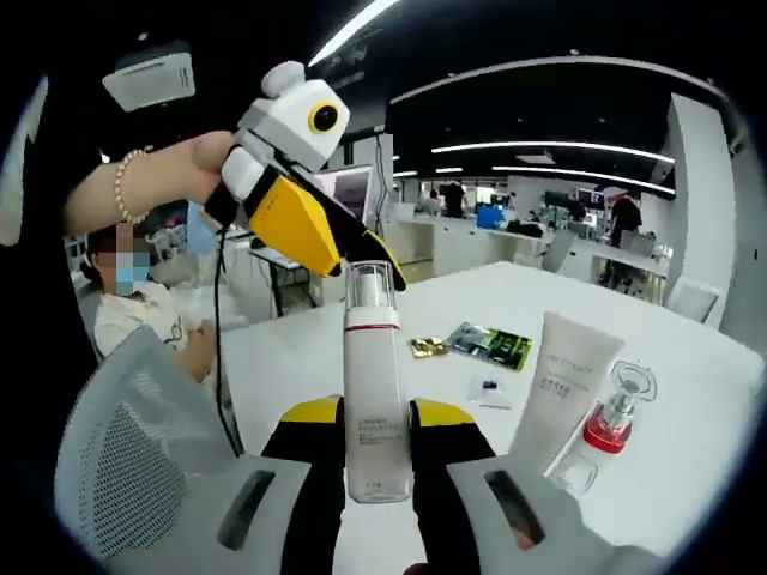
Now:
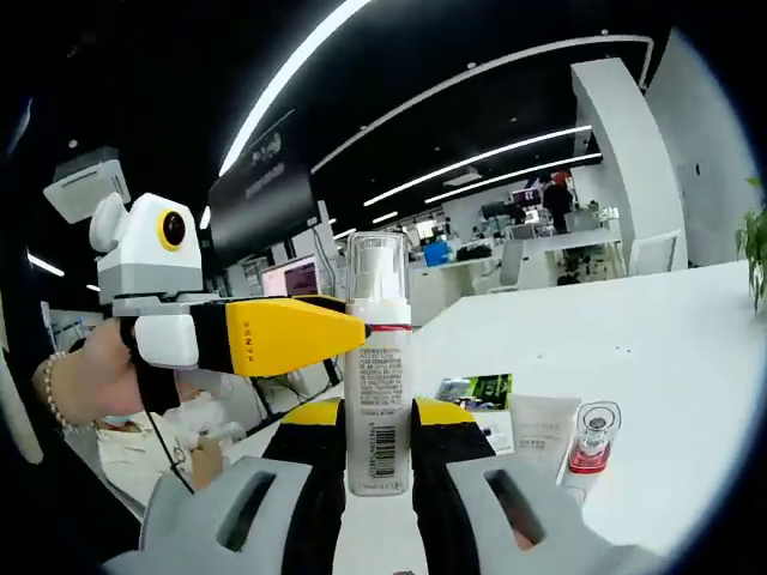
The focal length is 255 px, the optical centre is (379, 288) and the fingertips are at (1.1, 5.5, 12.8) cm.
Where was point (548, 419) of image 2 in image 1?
[582, 360]
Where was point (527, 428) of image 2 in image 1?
[556, 364]
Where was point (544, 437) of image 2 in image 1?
[570, 383]
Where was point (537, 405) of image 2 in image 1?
[576, 335]
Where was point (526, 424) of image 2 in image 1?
[557, 358]
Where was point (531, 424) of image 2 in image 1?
[562, 361]
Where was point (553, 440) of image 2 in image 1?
[578, 389]
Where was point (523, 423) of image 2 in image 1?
[553, 355]
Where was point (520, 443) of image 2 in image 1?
[542, 383]
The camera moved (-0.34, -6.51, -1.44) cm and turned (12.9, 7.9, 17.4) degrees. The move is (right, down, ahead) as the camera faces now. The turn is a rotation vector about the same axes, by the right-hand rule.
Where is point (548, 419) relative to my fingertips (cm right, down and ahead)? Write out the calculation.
Same point in image 1: (582, 360)
Lens distortion: too large to triangulate
Depth by eye: about 14.1 cm
Right of the camera: about 12.7 cm
Down from the camera: about 9.9 cm
Offset = (right, down, depth) - fingertips = (12.7, 9.9, 14.1) - (1.1, 5.5, 12.8) = (11.6, 4.4, 1.3) cm
If I closed now, would that point be between the fingertips? no
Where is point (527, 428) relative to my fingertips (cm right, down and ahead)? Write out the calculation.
Same point in image 1: (556, 364)
Lens distortion: too large to triangulate
Depth by eye: about 15.3 cm
Right of the camera: about 11.7 cm
Down from the camera: about 11.0 cm
Offset = (right, down, depth) - fingertips = (11.7, 11.0, 15.3) - (1.1, 5.5, 12.8) = (10.6, 5.5, 2.5) cm
If I closed now, would that point be between the fingertips? no
